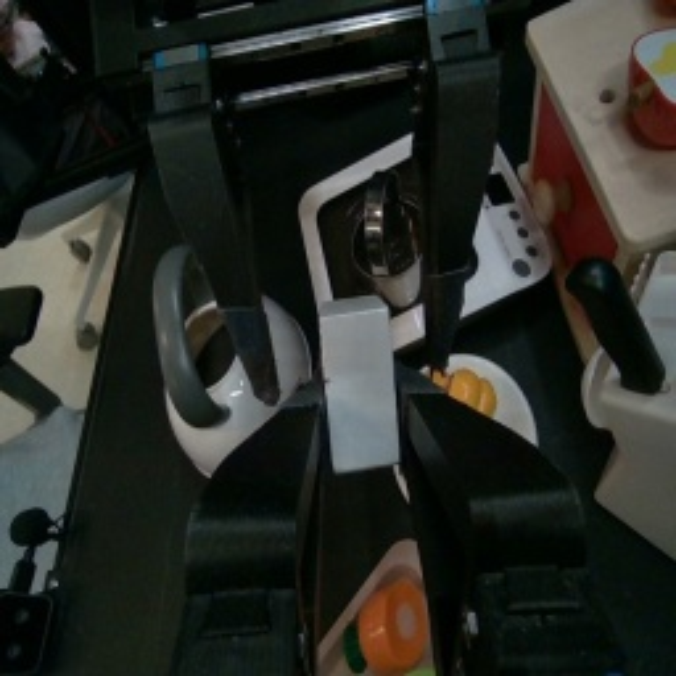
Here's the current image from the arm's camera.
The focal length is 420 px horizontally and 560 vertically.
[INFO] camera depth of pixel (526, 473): 78 millimetres
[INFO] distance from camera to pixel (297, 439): 96 millimetres
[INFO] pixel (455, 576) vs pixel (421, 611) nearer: Pixel (455, 576)
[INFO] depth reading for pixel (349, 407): 117 millimetres
